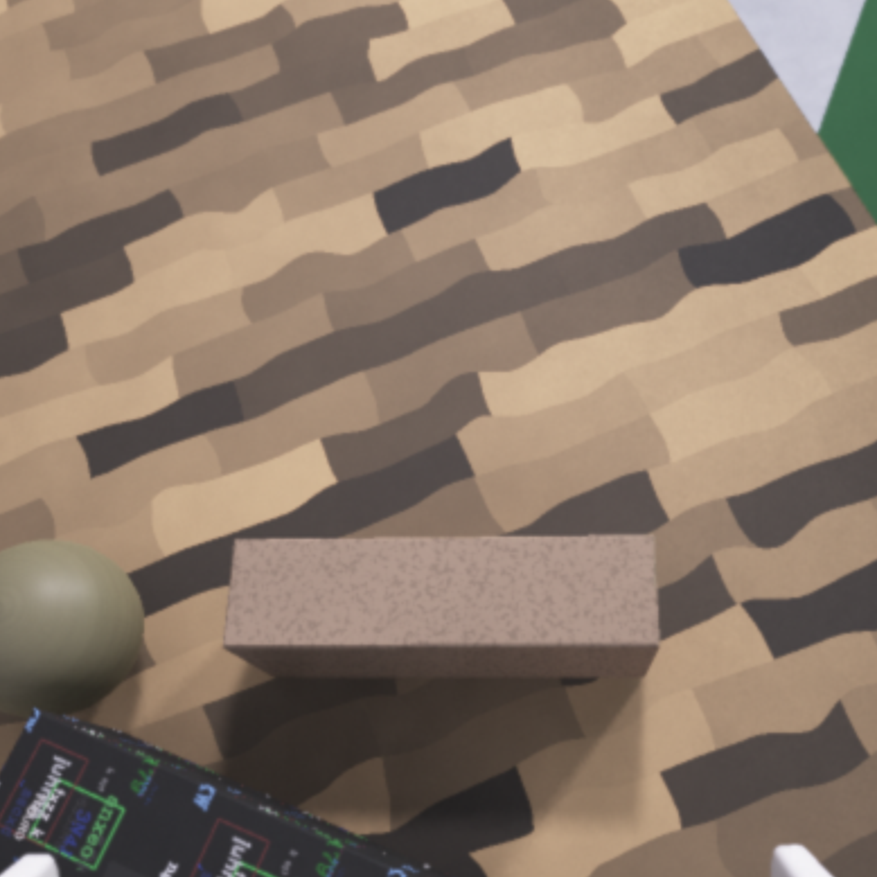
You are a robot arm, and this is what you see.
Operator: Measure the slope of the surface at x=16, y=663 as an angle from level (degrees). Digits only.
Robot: 37
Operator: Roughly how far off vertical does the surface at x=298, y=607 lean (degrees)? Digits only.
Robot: 90
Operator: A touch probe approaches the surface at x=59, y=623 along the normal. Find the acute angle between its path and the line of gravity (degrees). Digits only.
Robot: 36
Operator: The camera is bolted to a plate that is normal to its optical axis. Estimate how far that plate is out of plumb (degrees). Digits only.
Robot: 64
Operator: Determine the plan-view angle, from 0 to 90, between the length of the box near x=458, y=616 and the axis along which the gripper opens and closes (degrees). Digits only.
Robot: 1
